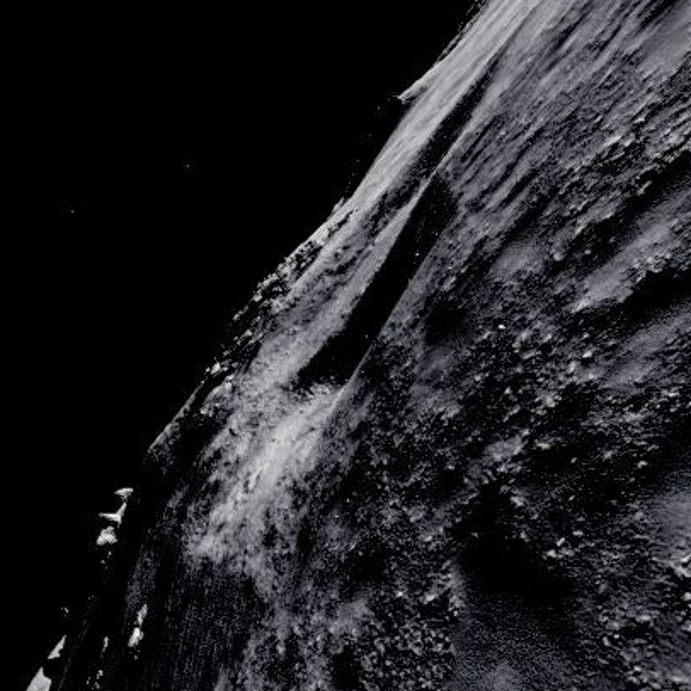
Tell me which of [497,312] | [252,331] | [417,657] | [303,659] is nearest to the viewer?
[417,657]

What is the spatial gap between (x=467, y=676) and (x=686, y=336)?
238 cm

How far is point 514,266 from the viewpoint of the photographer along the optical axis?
563 centimetres

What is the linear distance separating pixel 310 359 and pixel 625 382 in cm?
1951

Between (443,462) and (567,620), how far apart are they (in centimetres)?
242

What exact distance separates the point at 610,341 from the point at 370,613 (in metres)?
3.27

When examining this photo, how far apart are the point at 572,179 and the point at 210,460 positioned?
24.0 metres

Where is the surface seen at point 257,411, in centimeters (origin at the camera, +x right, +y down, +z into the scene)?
(-382, 309, 2469)

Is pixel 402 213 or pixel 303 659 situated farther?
pixel 402 213

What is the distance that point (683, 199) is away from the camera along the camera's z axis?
136 inches

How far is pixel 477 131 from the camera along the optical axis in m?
12.3

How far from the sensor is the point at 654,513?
7.84ft

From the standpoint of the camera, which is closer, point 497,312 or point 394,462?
point 497,312

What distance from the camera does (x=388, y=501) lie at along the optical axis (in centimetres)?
577

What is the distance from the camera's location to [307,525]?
8.77 metres

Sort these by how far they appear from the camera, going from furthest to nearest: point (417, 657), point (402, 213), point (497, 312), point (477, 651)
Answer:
point (402, 213)
point (497, 312)
point (417, 657)
point (477, 651)

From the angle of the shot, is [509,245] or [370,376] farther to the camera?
[370,376]

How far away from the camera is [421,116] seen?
51.8m

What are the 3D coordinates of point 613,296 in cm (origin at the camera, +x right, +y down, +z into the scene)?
(185, -32, 364)

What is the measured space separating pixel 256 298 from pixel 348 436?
32.0 metres

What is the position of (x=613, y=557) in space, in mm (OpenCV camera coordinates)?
(1340, 1060, 2483)

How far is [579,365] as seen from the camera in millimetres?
3619

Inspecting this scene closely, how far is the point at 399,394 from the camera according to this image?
7.38 meters
